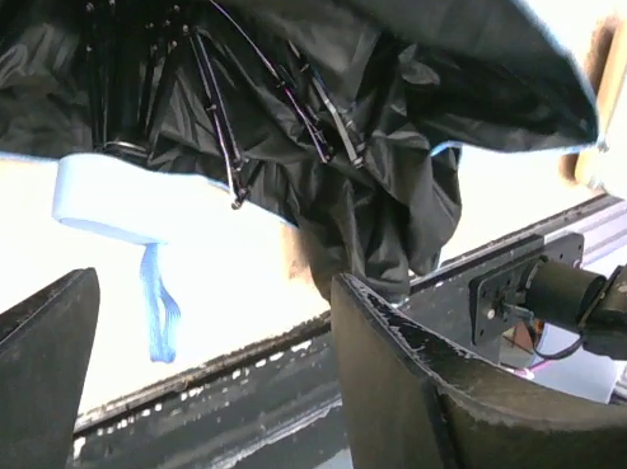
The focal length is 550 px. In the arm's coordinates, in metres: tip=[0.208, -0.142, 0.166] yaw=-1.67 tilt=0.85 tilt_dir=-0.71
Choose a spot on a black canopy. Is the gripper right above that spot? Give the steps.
Black canopy: pixel (76, 22)
Going straight down, the gripper lands at: (49, 188)
Gap right in the image ≈ 0.014 m
Gap up in the image ≈ 0.082 m
Image right, in the arm's axes = (cos(yaw), sin(yaw)) = (cos(-1.67), sin(-1.67)) = (-0.099, -0.995)
Image up, in the arm's axes = (-sin(yaw), cos(yaw)) = (0.995, -0.099)
Move = gap right × image right + gap up × image up = 0.014 × (-0.099, -0.995) + 0.082 × (0.995, -0.099) = (0.080, -0.022) m
Goal = tip + move = (0.208, -0.142) + (0.080, -0.022) = (0.288, -0.164) m
Length of the move = √(0.080² + (-0.022)²) = 0.083 m
Lined up (within 0.02 m)? 0.083 ≥ 0.02, so no
